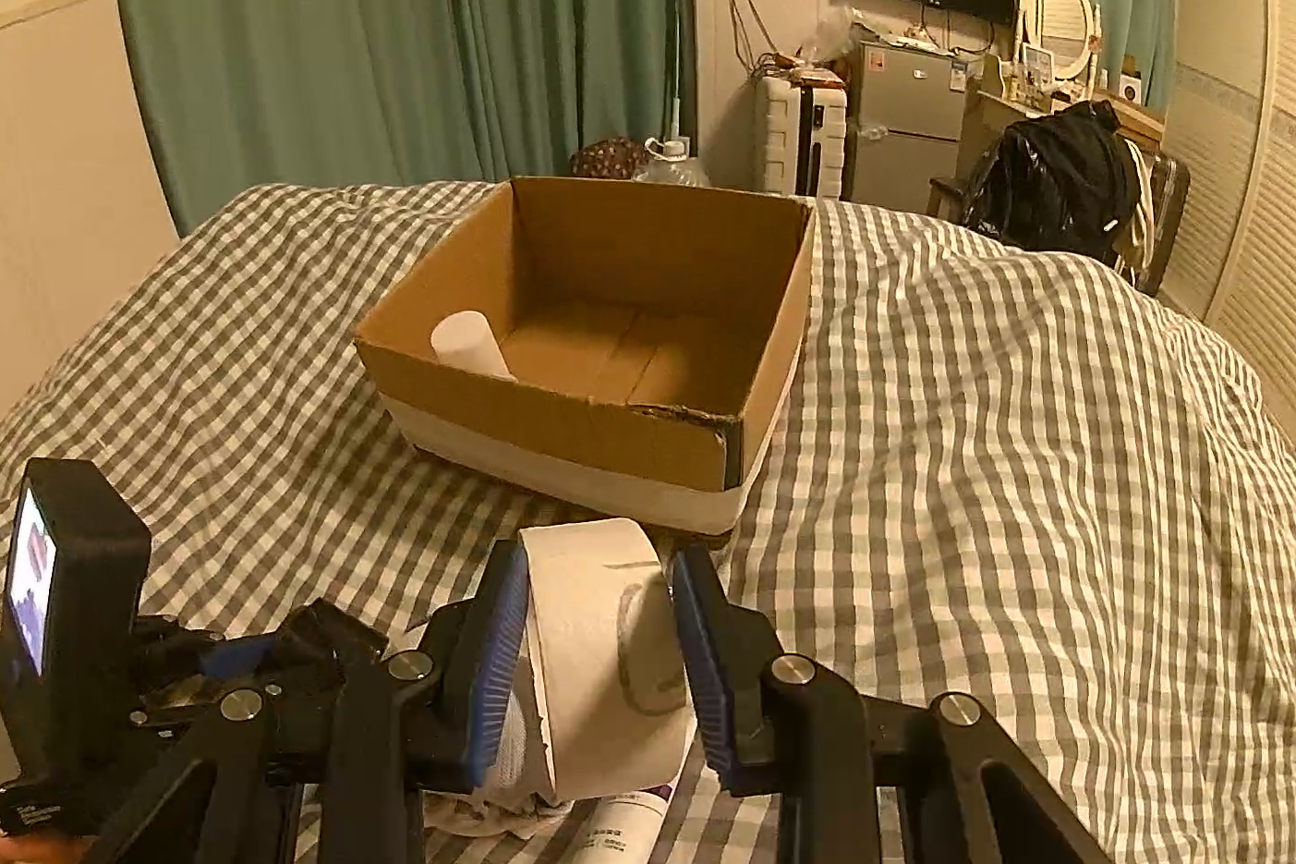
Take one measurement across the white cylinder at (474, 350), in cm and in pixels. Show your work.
Physical size ~ 3.0 cm
Edge pixels: (444, 365), (496, 341)
Size in the image = sqrt((496 - 444)**2 + (365 - 341)**2) = 57 px
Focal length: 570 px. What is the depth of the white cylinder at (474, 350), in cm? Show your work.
Depth = focal length * physical size / size in the image = 570 * 3.0 / 57 = 30.0 cm
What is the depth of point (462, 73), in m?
1.962
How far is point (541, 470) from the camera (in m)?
0.298
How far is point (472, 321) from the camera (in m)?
0.298
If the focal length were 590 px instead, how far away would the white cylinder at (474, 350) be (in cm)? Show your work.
Depth = focal length * physical size / size in the image = 590 * 3.0 / 57 = 31.1 cm
